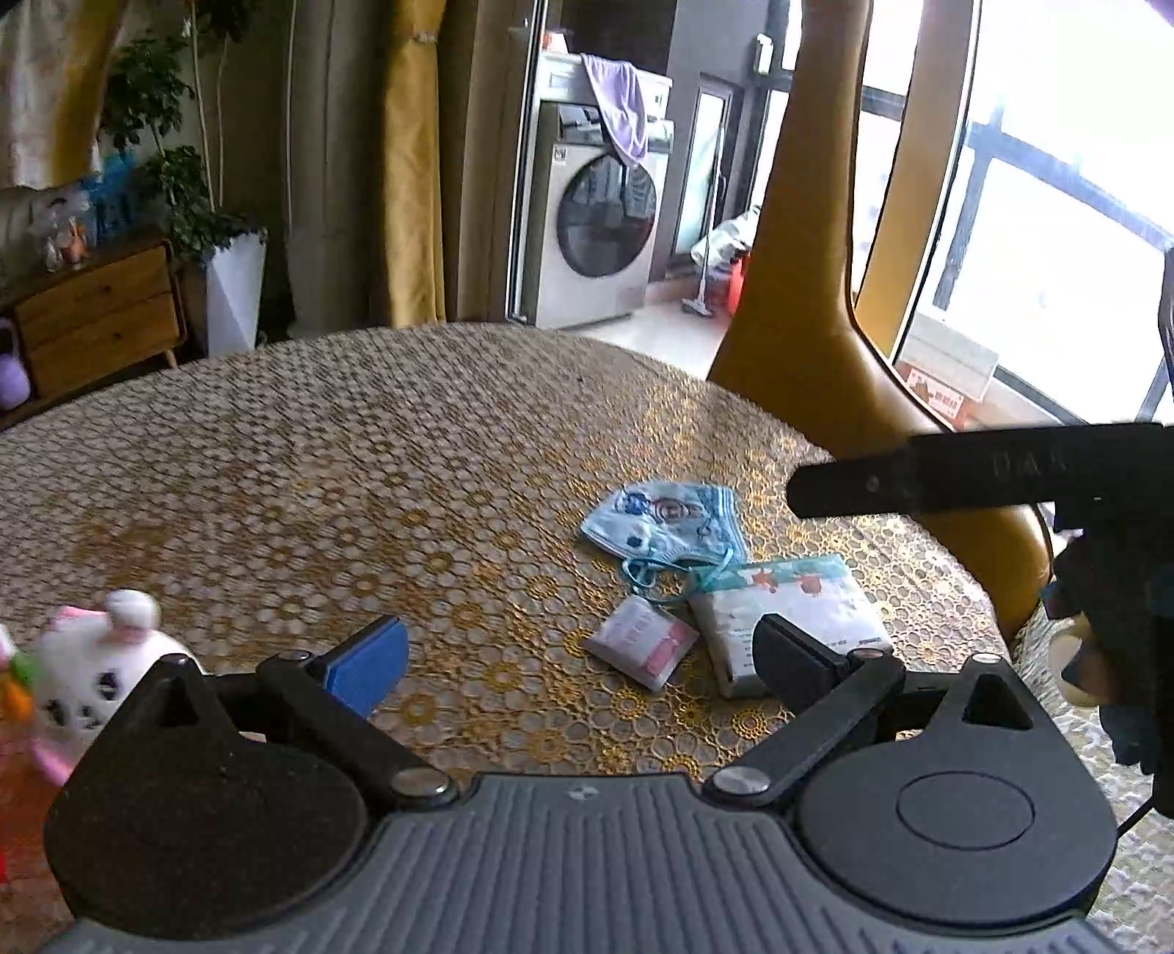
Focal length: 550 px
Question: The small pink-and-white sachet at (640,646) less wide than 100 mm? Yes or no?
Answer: yes

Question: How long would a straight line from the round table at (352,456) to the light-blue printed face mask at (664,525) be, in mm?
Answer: ~245 mm

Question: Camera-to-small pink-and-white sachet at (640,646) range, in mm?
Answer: ~292 mm

